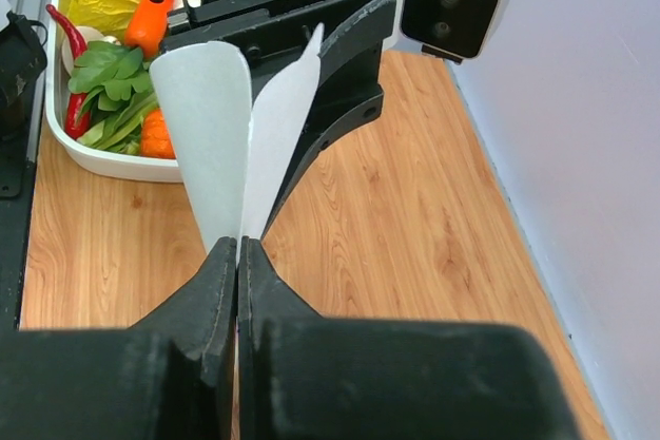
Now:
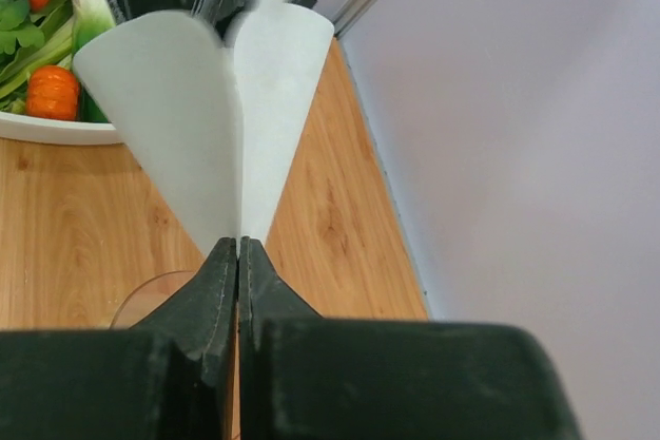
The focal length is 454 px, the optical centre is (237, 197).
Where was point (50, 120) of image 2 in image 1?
[161, 160]
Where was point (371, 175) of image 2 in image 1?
[493, 202]
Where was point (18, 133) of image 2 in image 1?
[132, 173]
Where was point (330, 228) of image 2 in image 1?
[449, 261]
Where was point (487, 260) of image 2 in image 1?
[654, 298]
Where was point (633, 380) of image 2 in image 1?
out of view
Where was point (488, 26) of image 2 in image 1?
[632, 27]
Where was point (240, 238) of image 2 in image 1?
on the gripper
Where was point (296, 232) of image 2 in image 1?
[411, 266]
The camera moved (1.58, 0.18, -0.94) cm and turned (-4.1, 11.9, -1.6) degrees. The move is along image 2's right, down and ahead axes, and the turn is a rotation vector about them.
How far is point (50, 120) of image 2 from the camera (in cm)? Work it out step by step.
Match in image 1: (161, 160)
Lens distortion: small
With the camera's turn undone = (161, 160) rotated by (4.1, -11.9, 1.6) degrees = (59, 120)
Parallax in x = 59 - 50 = 9 px, too small to triangulate
Estimated depth: about 46.4 cm
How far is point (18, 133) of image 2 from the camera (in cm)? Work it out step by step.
Match in image 1: (132, 173)
Lens distortion: small
With the camera's turn undone = (132, 173) rotated by (4.1, -11.9, 1.6) degrees = (26, 133)
Parallax in x = 26 - 18 = 8 px, too small to triangulate
Estimated depth: about 48.3 cm
